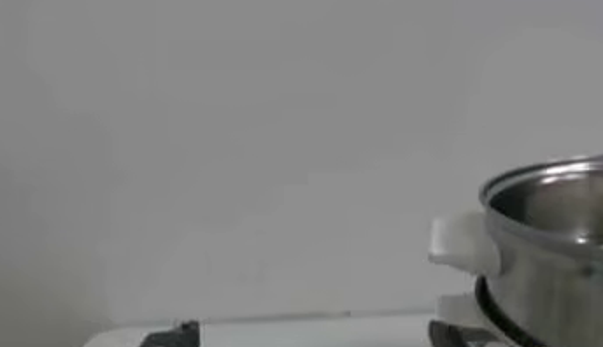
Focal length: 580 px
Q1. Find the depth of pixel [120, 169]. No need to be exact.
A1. roughly 69 cm

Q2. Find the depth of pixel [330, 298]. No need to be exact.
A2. roughly 72 cm

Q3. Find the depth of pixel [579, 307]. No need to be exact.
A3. roughly 30 cm

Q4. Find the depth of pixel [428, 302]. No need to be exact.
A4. roughly 71 cm

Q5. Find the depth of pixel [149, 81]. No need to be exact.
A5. roughly 67 cm

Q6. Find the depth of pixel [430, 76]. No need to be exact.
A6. roughly 67 cm

